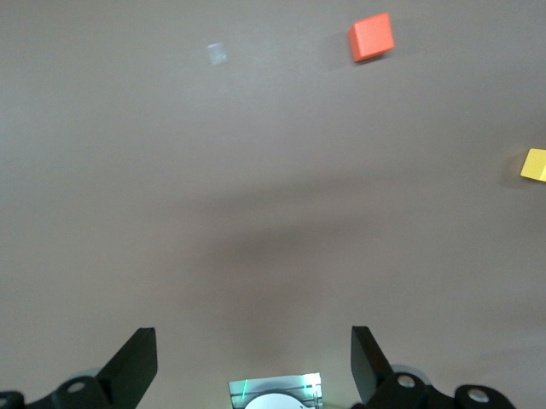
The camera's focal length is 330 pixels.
**Question:** Tell me if the orange cube @ 371,38 is nearer to the camera than 30 centimetres. (Y/N)
**Answer:** N

**Question:** How far is the spot at 410,130 from me, looking through this camera? Answer in centimetres. Just the number.
**Answer:** 54.9

**Question:** From where the camera sits, does the spot at 113,26 lie nearer than the spot at 456,350? (Y/N)
**Answer:** Y

**Question:** distance camera the spot at 481,81
Answer in centimetres. Just the number.
**Answer:** 52.9

**Question:** Say the depth of the spot at 142,209. Answer in centimetres. Just the number.
**Answer:** 58.5

**Question:** What is the depth value of the spot at 252,217? Answer in centimetres. Just the number.
**Answer:** 58.9

**Question:** Distance from camera to the spot at 98,179: does it exceed 40 centimetres? (Y/N)
**Answer:** Y

